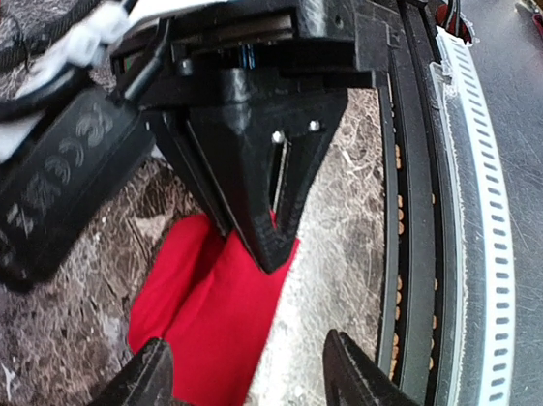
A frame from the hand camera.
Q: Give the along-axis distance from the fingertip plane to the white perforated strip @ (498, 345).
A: 3.5cm
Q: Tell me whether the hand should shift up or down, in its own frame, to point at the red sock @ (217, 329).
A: Down
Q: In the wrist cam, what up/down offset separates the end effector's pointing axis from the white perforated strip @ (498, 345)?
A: 8.5cm down
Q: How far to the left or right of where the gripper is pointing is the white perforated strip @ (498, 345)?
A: 17.2cm to the right
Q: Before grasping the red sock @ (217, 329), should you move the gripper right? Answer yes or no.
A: No
